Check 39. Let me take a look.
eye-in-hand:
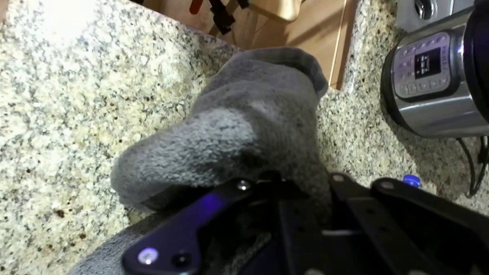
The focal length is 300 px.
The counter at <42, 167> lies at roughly 39.0 cm from the camera.
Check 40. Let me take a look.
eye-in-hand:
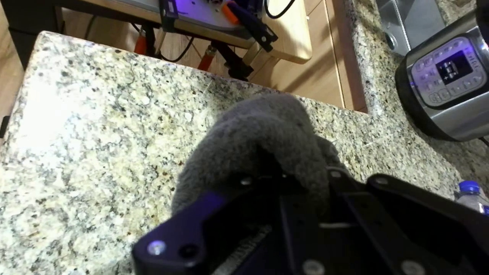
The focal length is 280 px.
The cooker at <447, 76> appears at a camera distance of 50.5 cm.
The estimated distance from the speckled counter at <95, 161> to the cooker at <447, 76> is 57.8 cm.
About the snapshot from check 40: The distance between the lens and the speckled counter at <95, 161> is 29.6 cm.
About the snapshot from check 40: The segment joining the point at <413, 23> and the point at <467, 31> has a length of 66.9 cm.
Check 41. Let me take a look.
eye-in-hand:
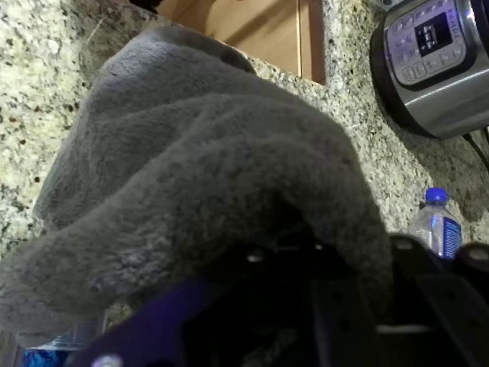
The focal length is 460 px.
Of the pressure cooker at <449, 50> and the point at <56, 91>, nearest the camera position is the point at <56, 91>.
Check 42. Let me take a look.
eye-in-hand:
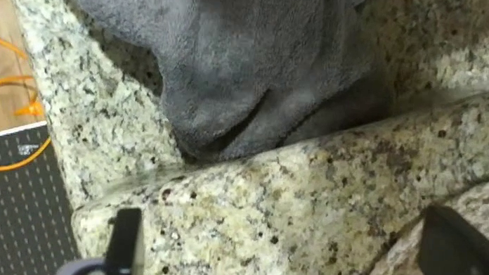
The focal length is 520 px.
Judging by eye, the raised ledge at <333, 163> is 38.2 cm from the camera.
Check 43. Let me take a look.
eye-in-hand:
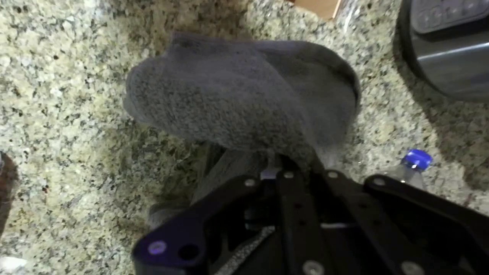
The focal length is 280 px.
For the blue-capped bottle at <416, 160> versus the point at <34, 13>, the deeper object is the blue-capped bottle at <416, 160>.
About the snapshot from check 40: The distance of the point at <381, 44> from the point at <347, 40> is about 7.5 cm.
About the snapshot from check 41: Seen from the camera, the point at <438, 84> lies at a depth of 63.7 cm.
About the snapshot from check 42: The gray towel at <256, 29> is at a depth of 38.6 cm.
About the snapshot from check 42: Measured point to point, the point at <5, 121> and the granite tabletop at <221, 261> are 100.2 cm apart.
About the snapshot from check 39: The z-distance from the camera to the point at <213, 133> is 12.9 cm.
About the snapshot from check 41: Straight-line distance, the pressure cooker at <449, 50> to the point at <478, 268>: 56.2 cm.
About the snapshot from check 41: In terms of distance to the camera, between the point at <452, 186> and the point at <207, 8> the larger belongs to the point at <207, 8>.
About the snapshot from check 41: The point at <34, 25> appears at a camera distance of 42.1 cm.
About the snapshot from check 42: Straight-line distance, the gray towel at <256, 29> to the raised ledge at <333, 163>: 11.3 cm.
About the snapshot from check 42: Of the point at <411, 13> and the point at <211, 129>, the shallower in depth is the point at <211, 129>.
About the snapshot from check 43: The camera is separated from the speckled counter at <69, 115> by 33.7 cm.
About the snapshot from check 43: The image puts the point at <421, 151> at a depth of 40.1 cm.
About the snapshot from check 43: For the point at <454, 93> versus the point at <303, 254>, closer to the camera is the point at <303, 254>.
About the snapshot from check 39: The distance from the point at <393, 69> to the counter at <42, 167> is 61.7 cm.
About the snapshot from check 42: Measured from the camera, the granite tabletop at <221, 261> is 36.2 cm away.
